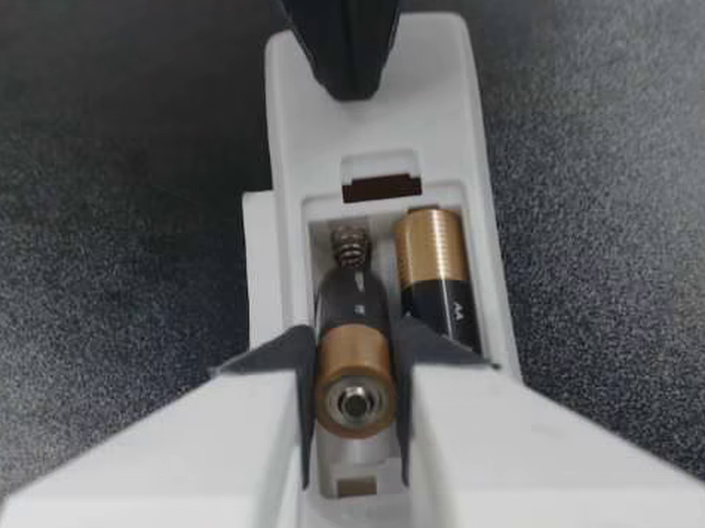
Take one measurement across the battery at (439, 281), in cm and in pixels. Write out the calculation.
Actual size ≈ 1.3 cm
Edge pixels: (401, 288), (467, 277)
Size in pixels = √((467 − 401)² + (288 − 277)²) = 67 px
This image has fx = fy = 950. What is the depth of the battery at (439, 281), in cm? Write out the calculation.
Depth = focal length × actual size ÷ size in pixels = 950 × 1.3 ÷ 67 = 18.4 cm
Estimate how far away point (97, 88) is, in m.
0.232
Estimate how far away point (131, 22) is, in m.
0.239
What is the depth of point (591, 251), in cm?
20.4
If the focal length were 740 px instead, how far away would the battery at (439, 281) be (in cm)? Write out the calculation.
Depth = focal length × actual size ÷ size in pixels = 740 × 1.3 ÷ 67 = 14.4 cm
